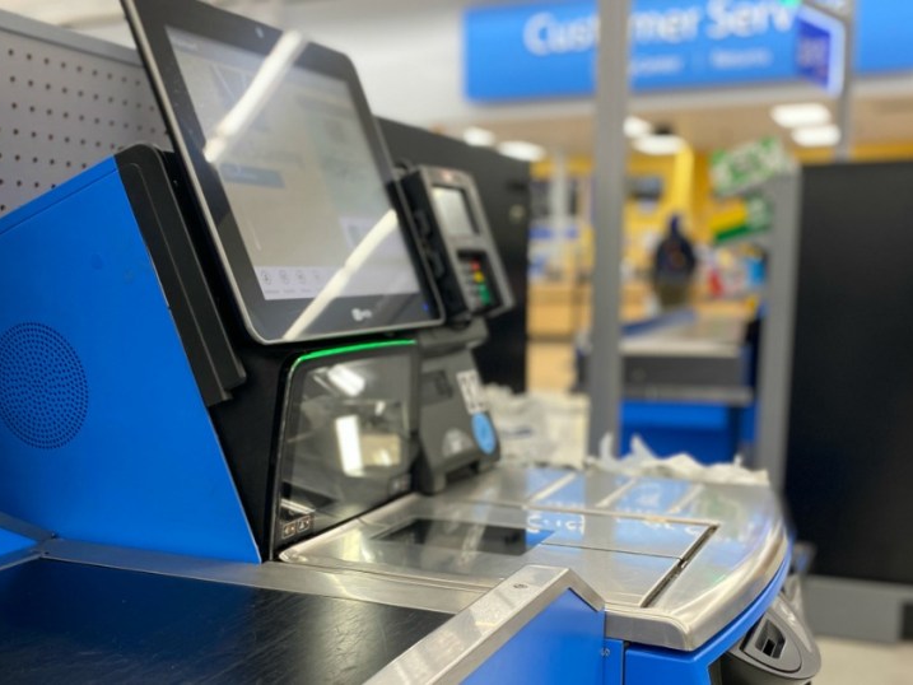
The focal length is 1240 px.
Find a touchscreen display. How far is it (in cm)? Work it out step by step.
Position in the image: (296, 172)
Edge pixels: (176, 29), (373, 296)
Span in pixels = sqrt((373 - 176)**2 + (296 - 29)**2) = 332 px
Real span ~ 30.1 cm
Distance = focal length * real span / span in pixels = 1240 * 30.1 / 332 = 112.4 cm
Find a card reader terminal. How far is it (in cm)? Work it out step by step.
Position in the image: (457, 243)
Edge pixels: (427, 166), (484, 316)
Span in pixels = sqrt((484 - 427)**2 + (316 - 166)**2) = 160 px
Real span ~ 17.0 cm
Distance = focal length * real span / span in pixels = 1240 * 17.0 / 160 = 131.8 cm
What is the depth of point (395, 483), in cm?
118.4
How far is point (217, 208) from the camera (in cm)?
99.9
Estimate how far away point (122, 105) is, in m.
1.308
